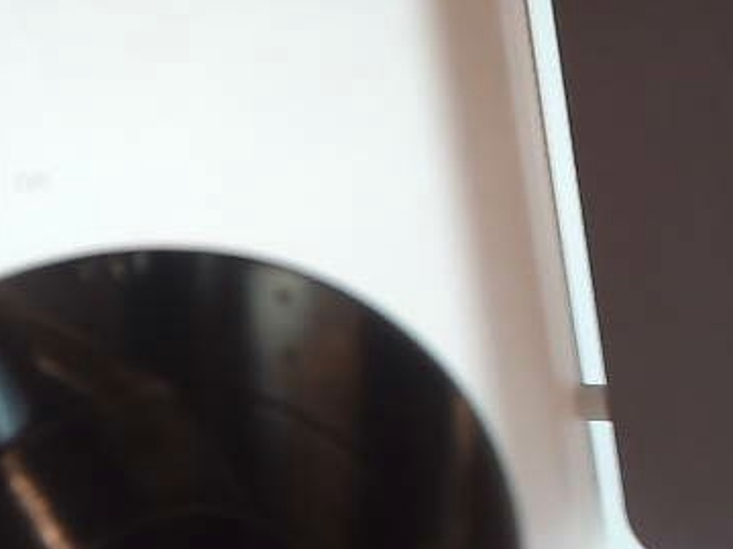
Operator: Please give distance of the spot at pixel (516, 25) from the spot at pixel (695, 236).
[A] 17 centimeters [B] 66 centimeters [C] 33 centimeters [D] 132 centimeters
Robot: [A]
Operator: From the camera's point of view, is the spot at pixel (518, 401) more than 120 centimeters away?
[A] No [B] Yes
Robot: [A]
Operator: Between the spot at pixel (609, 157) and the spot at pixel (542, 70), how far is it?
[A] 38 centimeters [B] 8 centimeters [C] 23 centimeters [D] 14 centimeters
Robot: [B]
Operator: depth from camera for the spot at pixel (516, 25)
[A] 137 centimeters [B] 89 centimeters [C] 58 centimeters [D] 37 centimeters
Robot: [C]
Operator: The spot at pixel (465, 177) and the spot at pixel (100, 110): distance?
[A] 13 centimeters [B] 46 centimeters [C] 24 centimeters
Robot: [C]
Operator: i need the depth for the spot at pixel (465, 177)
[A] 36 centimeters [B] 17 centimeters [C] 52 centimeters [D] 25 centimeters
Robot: [C]
